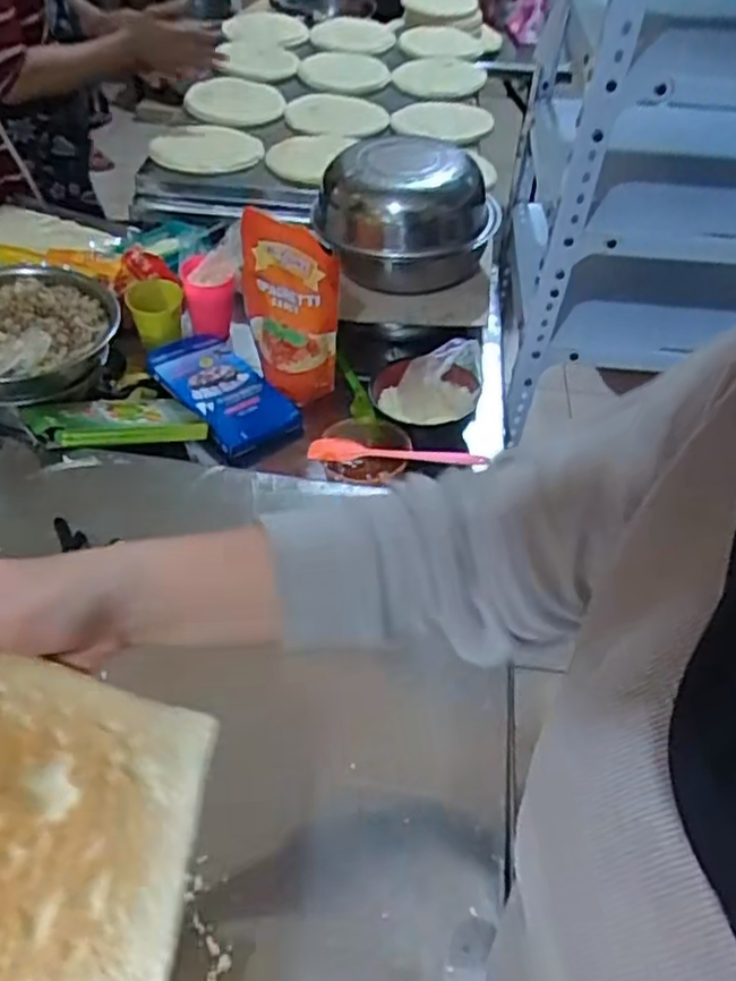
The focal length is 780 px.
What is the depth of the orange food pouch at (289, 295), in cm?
100.3
